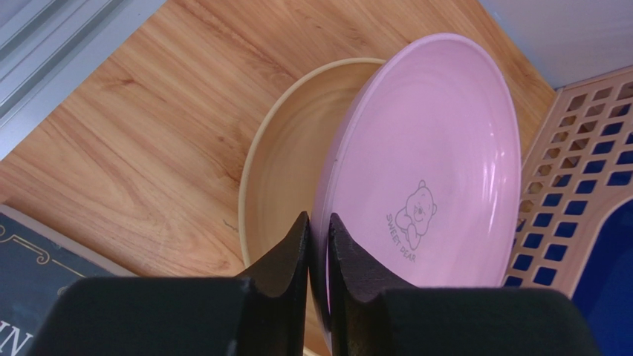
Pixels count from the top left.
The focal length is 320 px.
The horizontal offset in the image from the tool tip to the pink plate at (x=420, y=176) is 5.8 centimeters to the right.
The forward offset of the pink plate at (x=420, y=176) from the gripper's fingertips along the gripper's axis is 3.9 centimeters.
